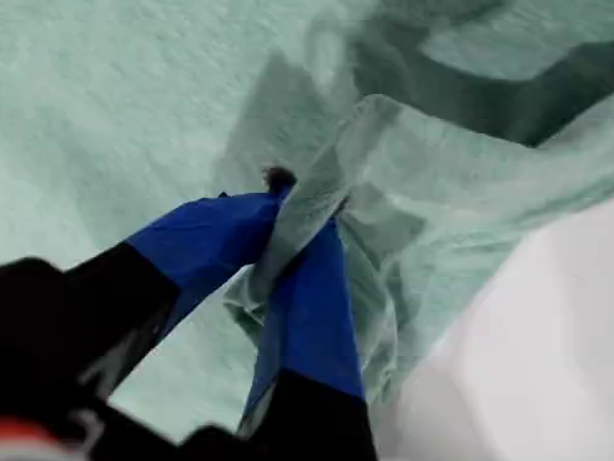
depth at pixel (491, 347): 22 centimeters.
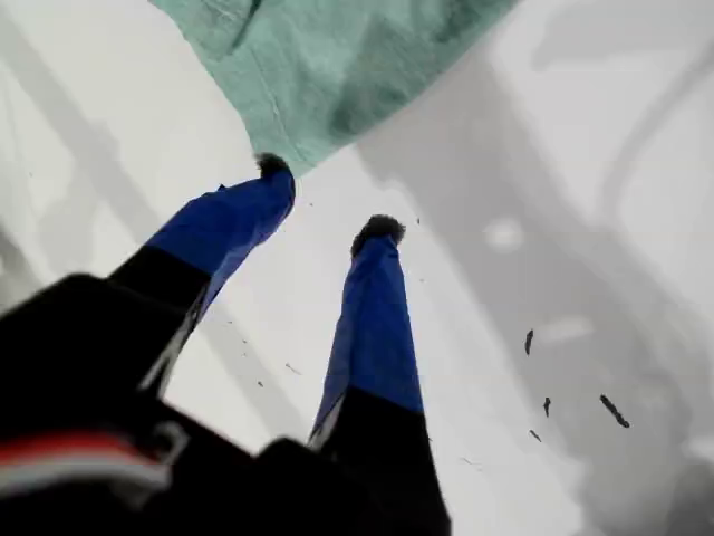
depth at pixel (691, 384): 20 centimeters.
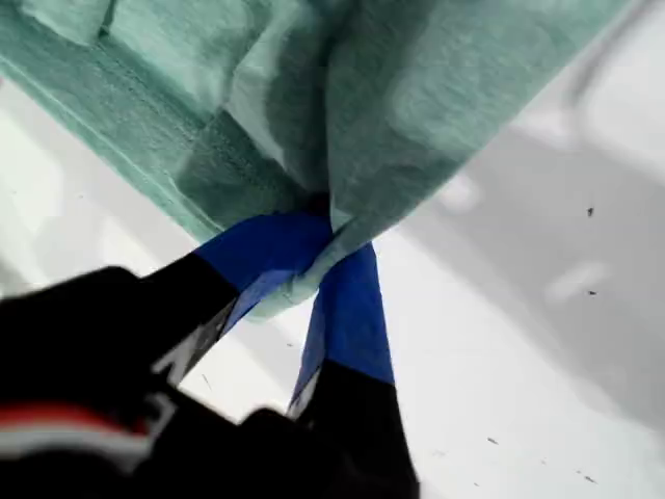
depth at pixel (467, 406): 21 centimeters.
